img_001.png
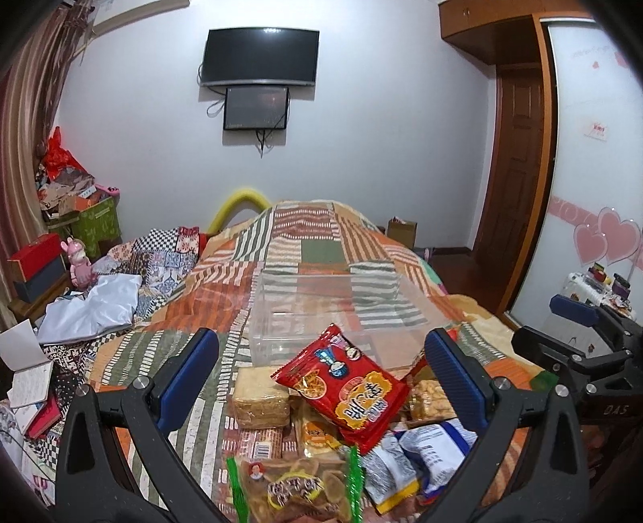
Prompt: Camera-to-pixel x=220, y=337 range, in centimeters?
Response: 33.9 centimetres

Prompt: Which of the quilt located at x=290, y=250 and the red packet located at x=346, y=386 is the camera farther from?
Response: the quilt

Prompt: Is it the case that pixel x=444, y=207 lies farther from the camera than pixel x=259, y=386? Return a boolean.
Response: true

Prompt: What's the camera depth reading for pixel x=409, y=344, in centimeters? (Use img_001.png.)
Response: 31.0 centimetres

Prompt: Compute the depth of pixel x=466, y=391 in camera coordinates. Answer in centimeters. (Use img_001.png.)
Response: 6.7 centimetres

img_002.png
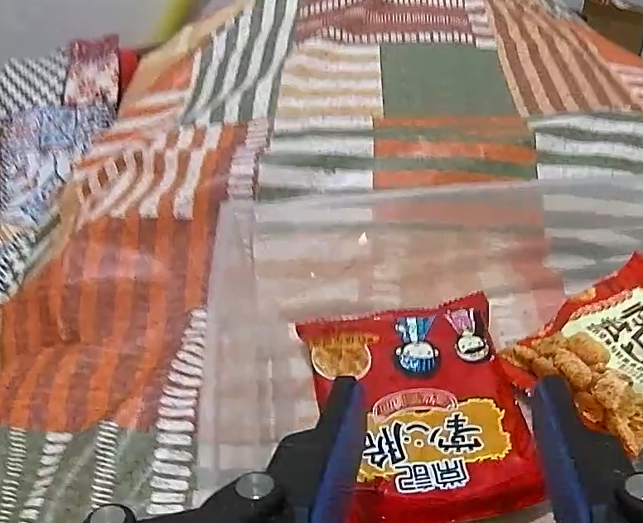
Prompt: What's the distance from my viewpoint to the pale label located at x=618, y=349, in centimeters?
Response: 18.7 centimetres

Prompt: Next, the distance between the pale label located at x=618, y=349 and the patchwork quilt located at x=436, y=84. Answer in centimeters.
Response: 28.8 centimetres

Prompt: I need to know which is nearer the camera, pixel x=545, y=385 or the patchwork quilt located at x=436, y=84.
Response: pixel x=545, y=385

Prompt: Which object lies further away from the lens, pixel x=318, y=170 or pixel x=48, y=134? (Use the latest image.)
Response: pixel x=48, y=134

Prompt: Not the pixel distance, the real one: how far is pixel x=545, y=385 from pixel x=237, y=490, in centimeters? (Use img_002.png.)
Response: 7.1 centimetres

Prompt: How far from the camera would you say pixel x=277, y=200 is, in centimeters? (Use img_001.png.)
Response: 163.9 centimetres

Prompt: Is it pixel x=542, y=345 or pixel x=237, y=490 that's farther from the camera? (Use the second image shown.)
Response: pixel x=542, y=345

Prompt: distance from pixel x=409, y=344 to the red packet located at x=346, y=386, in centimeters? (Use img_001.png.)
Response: 14.1 centimetres

